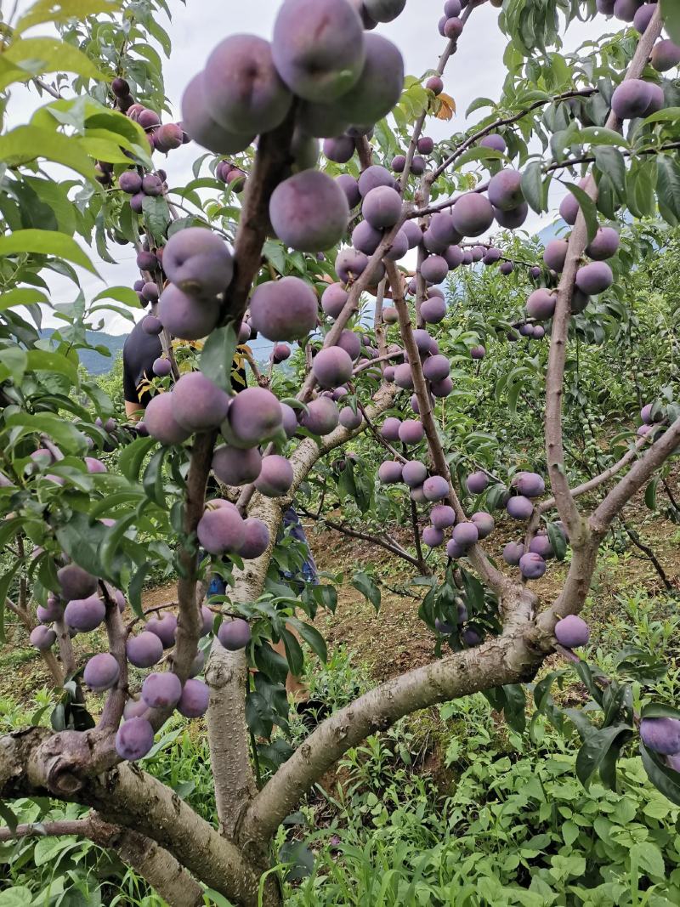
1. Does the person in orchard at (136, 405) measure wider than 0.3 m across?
yes
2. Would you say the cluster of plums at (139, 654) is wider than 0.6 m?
no
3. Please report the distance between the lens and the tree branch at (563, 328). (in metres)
1.28
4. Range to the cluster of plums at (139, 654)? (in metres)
1.16
